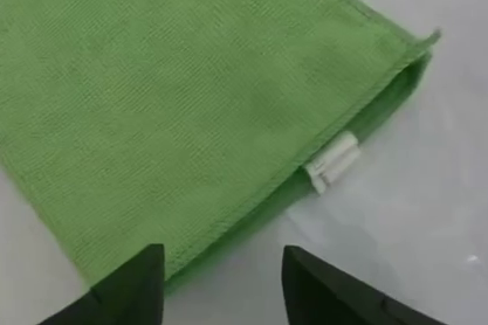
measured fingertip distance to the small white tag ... 6.2 centimeters
